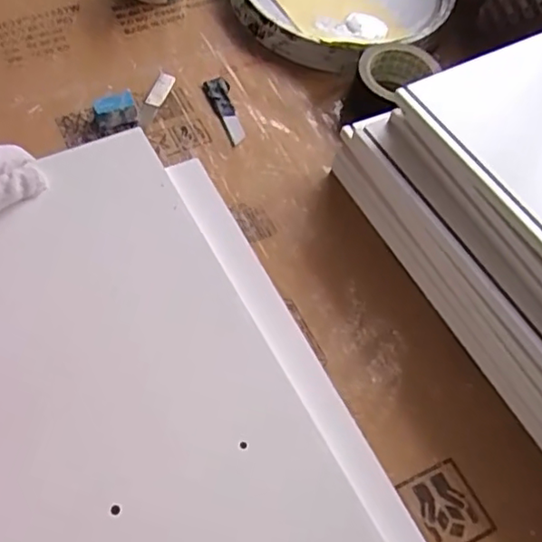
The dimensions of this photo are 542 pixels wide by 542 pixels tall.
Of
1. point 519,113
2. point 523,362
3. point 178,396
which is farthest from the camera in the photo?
point 519,113

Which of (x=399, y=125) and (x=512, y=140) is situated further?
(x=512, y=140)

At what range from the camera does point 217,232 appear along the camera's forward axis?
0.510 meters

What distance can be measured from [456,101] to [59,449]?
20.43 inches

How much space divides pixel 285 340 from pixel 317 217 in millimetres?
210

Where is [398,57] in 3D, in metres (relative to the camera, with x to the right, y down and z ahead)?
(0.146, -0.248, 0.710)

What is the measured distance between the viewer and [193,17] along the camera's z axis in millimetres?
752

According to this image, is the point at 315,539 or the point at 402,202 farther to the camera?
the point at 402,202

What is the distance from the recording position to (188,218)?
501 millimetres

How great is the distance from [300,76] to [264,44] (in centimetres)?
6.3

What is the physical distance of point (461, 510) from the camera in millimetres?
509

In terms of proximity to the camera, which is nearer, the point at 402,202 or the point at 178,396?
the point at 178,396

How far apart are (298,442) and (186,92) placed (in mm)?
443

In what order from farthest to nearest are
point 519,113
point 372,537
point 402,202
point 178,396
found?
point 519,113
point 402,202
point 178,396
point 372,537

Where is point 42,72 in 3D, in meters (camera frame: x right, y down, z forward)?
(-0.277, -0.239, 0.693)

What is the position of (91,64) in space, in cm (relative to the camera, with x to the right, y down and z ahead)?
(-22.0, -25.3, 70.9)

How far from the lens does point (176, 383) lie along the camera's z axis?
1.612 ft

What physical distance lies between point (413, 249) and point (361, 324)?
3.79 inches

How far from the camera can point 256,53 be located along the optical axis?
0.740 m

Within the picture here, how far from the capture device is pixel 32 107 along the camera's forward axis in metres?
0.659

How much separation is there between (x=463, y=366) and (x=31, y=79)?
1.868 feet

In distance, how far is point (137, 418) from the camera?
1.605 ft

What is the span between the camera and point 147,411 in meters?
0.490
